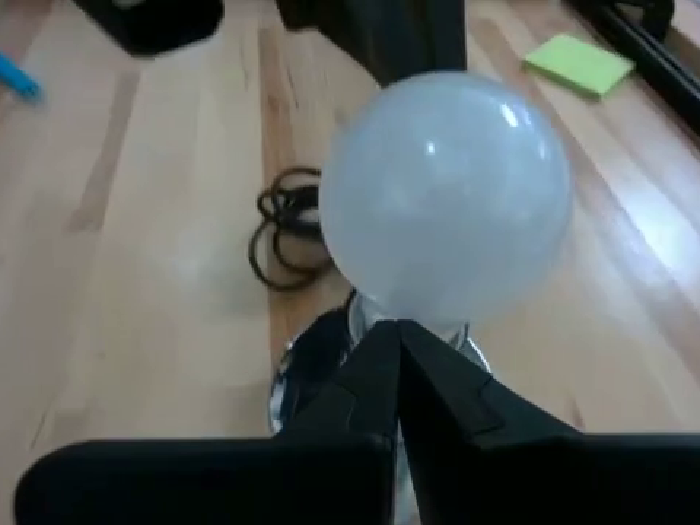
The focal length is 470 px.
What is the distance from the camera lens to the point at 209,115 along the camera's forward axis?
0.340 meters

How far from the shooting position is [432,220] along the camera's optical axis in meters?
0.110

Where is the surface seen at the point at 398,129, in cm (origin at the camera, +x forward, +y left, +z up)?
(11.4, -1.2, 3.2)

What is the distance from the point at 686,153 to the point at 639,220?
0.096 meters

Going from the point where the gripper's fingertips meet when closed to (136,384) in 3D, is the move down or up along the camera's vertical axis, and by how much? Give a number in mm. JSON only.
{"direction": "down", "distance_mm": 36}

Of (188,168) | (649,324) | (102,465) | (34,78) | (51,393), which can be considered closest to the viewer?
(102,465)

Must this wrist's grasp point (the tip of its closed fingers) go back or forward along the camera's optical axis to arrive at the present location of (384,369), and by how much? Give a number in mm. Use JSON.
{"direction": "back", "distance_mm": 29}

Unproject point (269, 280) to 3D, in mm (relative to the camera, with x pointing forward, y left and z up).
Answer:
(252, 42, -10)

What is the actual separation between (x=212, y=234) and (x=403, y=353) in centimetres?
20.6

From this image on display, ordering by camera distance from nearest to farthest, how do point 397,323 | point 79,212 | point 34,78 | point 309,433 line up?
point 309,433 < point 397,323 < point 79,212 < point 34,78

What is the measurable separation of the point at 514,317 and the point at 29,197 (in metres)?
0.283

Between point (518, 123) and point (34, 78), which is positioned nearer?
point (518, 123)

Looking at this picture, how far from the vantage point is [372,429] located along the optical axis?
61 mm

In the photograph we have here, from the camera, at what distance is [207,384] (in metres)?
0.217

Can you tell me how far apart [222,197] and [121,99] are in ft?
0.426

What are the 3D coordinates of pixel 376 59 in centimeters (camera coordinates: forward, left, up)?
(14.9, -0.9, 6.4)

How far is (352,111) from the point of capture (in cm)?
35.2

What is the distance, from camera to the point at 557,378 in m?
0.226

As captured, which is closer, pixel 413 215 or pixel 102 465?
pixel 102 465

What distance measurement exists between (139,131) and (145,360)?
0.575 ft

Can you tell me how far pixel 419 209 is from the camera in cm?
11.0

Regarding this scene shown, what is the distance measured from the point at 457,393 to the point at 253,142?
0.284 meters

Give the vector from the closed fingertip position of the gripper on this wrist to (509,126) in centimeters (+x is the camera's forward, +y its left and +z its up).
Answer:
(0.3, -2.4, 5.1)

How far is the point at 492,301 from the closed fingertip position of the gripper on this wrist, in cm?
2.7

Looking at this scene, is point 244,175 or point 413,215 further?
point 244,175

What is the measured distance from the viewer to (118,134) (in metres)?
0.322

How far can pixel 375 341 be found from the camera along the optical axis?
0.092 metres
